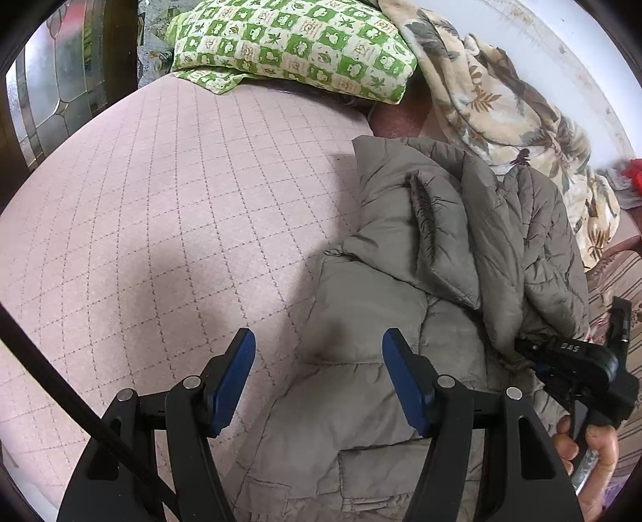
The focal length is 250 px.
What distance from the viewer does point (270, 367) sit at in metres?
0.172

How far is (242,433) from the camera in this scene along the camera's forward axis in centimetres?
13.9

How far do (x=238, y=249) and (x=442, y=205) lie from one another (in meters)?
0.189

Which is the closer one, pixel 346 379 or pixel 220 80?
pixel 346 379

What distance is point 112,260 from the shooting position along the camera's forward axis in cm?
16.8

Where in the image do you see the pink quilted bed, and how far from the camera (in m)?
(169, 209), 0.214 m

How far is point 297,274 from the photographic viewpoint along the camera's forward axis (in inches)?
8.71

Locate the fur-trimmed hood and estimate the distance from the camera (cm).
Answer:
[425, 209], 20.8 cm

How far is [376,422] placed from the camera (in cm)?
14.1

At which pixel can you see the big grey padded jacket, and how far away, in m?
[421, 289], 0.210 m

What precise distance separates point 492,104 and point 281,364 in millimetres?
609

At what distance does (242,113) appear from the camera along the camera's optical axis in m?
0.332

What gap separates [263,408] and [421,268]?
17.1cm

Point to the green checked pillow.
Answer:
(297,44)

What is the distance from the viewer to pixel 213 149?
27.5 cm

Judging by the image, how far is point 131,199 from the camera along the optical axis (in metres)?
0.206

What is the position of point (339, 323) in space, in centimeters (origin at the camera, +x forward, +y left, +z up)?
(16.5, -1.4, -3.8)

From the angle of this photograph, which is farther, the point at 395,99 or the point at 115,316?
the point at 395,99

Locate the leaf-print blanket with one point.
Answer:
(501, 100)

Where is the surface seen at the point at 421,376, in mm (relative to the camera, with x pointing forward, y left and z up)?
(76, -36, -38)

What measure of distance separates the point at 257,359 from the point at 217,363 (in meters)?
0.095

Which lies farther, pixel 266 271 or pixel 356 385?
pixel 266 271
